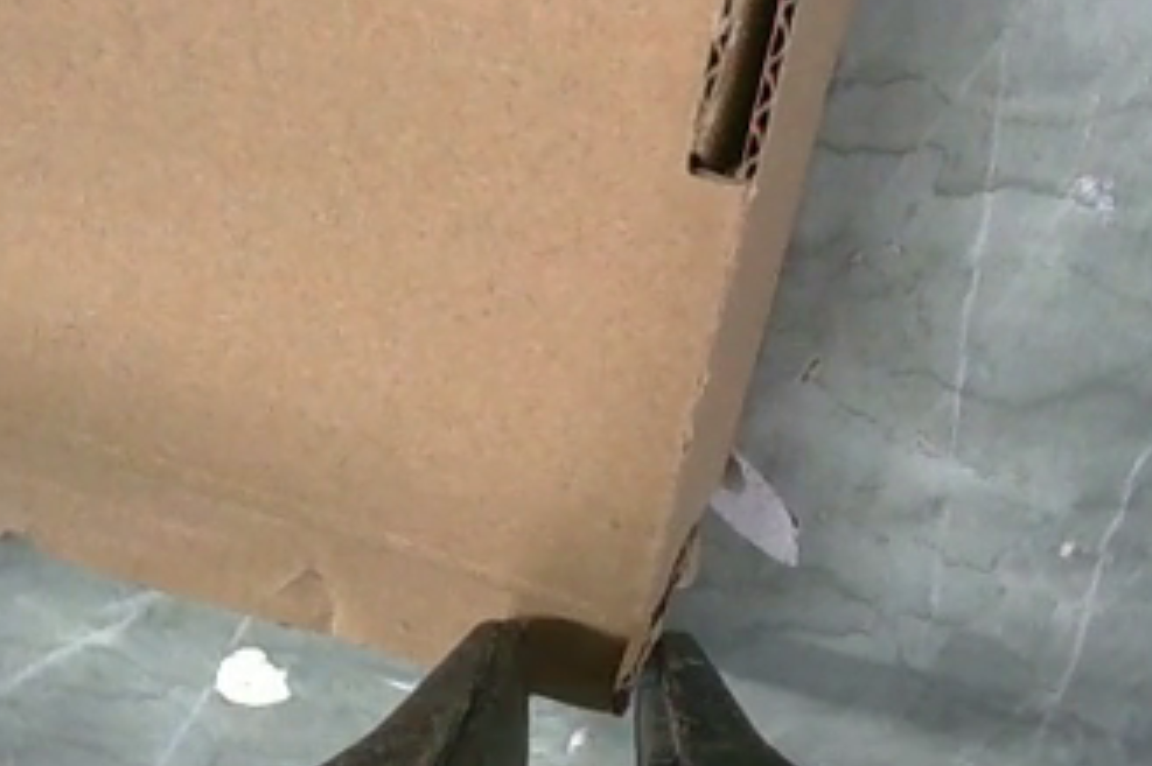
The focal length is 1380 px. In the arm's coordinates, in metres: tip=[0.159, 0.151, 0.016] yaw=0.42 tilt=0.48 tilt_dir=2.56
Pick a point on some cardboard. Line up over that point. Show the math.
Cardboard: pixel (176, 120)
Where the gripper would land: (621, 615)
Error right in the image ~ -0.047 m
Error up in the image ~ 0.053 m
Image right, in the arm's axes = (cos(yaw), sin(yaw)) = (cos(0.42), sin(0.42)) = (0.913, 0.408)
Image up, in the arm's axes = (-sin(yaw), cos(yaw)) = (-0.408, 0.913)
Move = error right * image right + error up * image up = -0.047 * (0.913, 0.408) + 0.053 * (-0.408, 0.913) = (-0.065, 0.029) m
New position = tip + move = (0.159, 0.151) + (-0.065, 0.029) = (0.094, 0.180) m
Distance to move = sqrt((-0.065)**2 + 0.029**2) = 0.071 m
Lined up before the move (within 0.02 m)? 0.071 >= 0.02, so no
